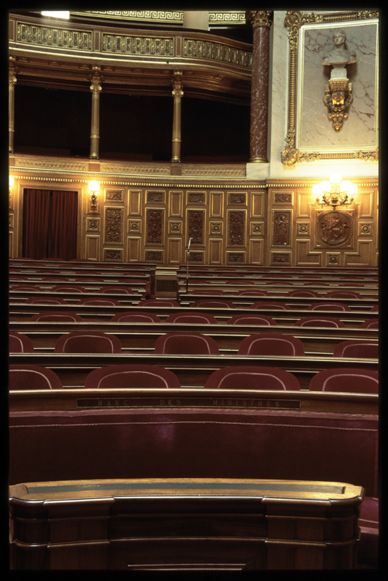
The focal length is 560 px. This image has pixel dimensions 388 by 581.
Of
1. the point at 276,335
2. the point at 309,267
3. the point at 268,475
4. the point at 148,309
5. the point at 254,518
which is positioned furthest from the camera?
the point at 309,267

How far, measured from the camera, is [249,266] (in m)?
14.6

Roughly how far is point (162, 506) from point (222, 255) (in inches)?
590

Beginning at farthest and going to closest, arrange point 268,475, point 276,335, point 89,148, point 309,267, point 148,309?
point 89,148, point 309,267, point 148,309, point 276,335, point 268,475

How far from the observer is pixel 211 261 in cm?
1620

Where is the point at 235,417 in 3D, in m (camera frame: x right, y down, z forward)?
(0.18, 0.54, 2.40)

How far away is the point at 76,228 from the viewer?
16.2m

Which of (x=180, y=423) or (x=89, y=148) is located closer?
(x=180, y=423)

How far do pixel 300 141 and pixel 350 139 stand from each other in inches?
52.5

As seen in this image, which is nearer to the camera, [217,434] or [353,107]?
[217,434]

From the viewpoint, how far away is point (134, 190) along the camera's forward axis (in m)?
16.1

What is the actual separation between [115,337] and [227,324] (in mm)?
1180

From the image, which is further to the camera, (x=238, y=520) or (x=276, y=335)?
(x=276, y=335)

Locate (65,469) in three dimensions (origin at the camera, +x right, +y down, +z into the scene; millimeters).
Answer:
(-526, 731, 2291)

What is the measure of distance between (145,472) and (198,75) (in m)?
15.5

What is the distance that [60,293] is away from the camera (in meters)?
7.37

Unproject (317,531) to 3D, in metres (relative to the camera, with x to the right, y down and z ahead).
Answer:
(0.28, 0.55, 1.28)

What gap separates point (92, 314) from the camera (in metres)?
5.85

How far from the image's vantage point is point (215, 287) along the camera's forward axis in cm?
909

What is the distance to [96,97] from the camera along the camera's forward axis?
16172 mm

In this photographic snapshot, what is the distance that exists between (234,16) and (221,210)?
21.1 feet

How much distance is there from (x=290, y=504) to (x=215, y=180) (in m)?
15.2

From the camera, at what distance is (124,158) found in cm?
1831
